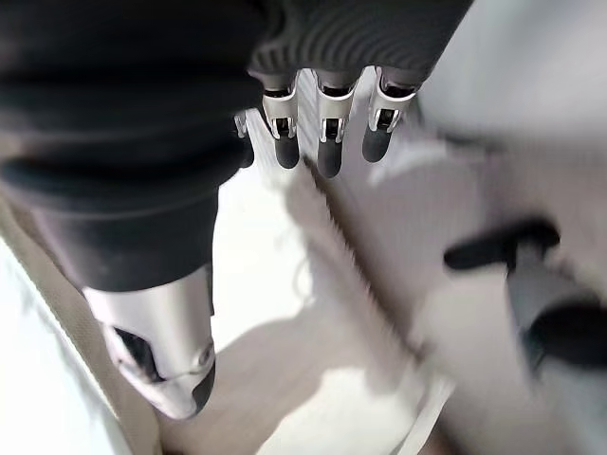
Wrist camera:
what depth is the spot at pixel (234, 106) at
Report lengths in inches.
2.5 in
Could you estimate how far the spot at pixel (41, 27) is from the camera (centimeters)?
4.0 cm
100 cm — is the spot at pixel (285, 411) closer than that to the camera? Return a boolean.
True
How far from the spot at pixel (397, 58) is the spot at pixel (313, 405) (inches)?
18.9 in
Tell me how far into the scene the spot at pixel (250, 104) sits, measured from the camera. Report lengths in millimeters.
68 mm
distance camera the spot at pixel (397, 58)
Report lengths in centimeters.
8.0 cm
